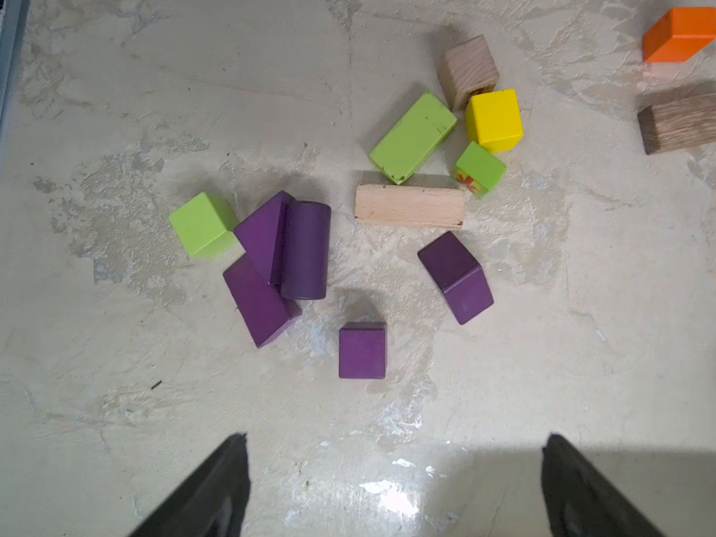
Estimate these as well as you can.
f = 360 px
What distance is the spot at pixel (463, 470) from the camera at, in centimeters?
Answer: about 24.9 centimeters
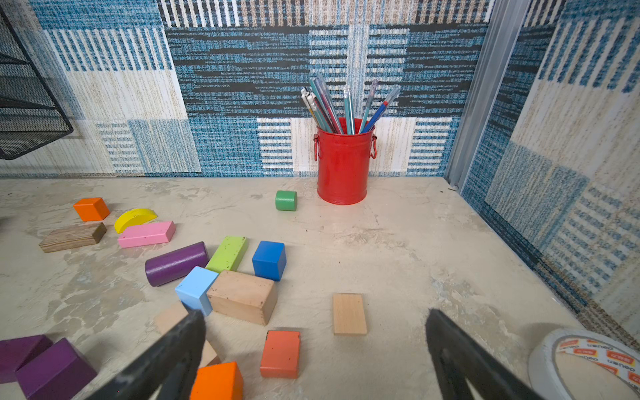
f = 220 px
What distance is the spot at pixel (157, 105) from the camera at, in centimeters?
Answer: about 45.1 centimeters
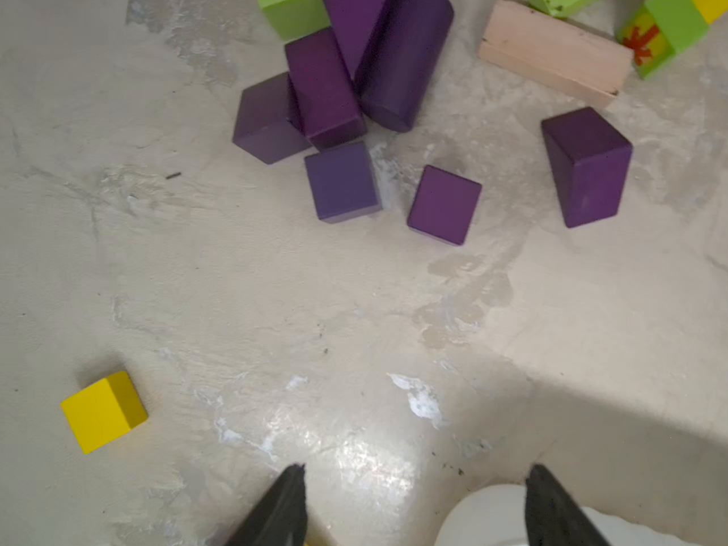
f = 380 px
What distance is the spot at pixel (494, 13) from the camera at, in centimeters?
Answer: about 18.4 centimeters
